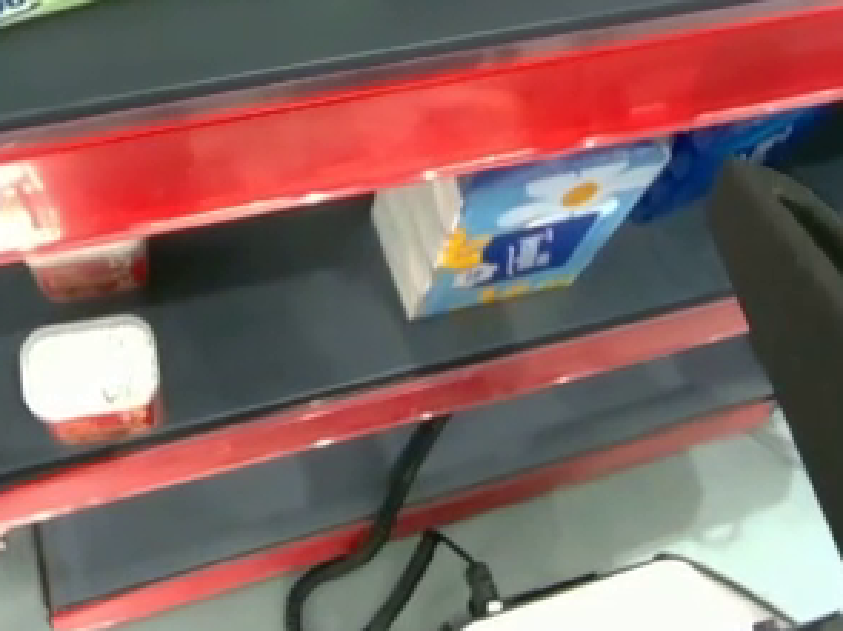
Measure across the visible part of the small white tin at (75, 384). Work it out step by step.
Physical size ~ 8.8 cm
Edges: (20, 392), (158, 372)
Size in pixels = sqrt((158 - 20)**2 + (392 - 372)**2) = 139 px
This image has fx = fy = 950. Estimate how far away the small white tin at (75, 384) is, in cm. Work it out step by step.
Depth = focal length * physical size / size in pixels = 950 * 8.8 / 139 = 60.1 cm
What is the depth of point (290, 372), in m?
0.699
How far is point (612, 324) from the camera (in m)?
0.730
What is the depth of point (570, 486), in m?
1.197
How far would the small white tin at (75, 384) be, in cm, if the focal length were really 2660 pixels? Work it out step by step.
Depth = focal length * physical size / size in pixels = 2660 * 8.8 / 139 = 168.4 cm
